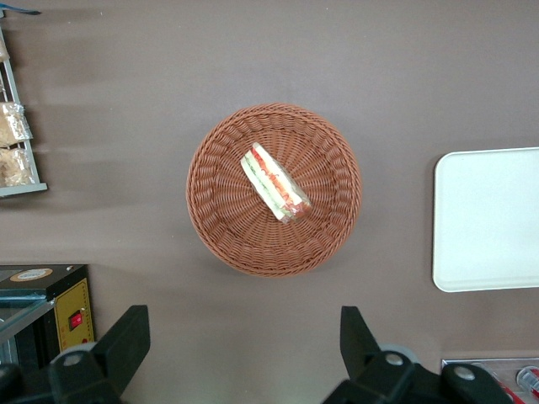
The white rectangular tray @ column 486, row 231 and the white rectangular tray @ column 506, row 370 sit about 0.291 meters from each other.
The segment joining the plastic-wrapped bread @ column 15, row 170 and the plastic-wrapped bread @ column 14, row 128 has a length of 0.070 meters.
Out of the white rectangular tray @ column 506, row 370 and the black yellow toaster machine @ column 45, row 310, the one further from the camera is the white rectangular tray.
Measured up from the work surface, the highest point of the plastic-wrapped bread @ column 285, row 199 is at 0.131 meters.
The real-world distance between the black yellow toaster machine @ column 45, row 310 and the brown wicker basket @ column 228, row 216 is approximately 0.325 meters.
